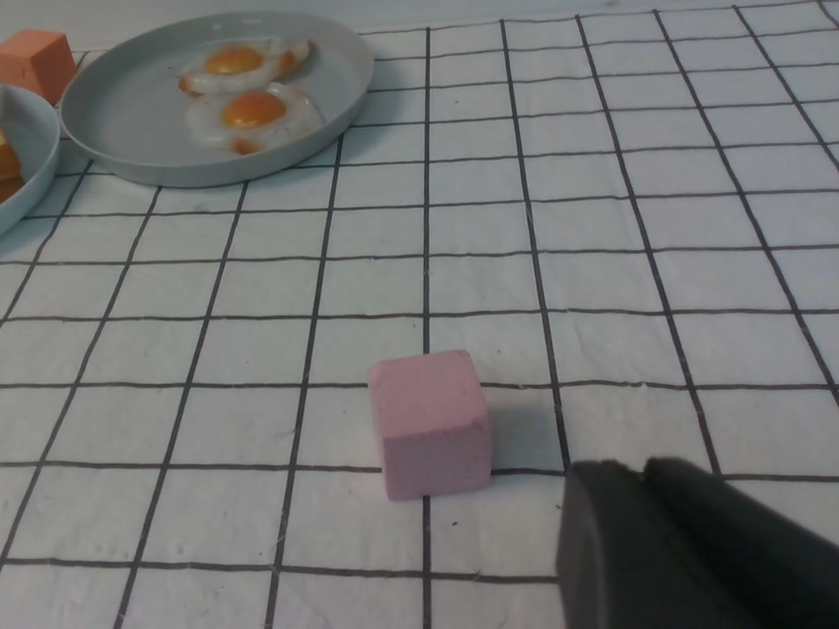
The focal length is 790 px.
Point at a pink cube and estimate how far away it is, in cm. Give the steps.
Pixel: (432, 423)
Edges: (421, 355), (444, 495)
Apparent size = sqrt((444 - 421)^2 + (495 - 355)^2) = 142 px
Real size ≈ 4.8 cm
Distance = focal length * real size / apparent size = 790 * 4.8 / 142 = 26.7 cm
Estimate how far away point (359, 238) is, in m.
0.379
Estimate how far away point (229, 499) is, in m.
0.281
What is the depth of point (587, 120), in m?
0.426
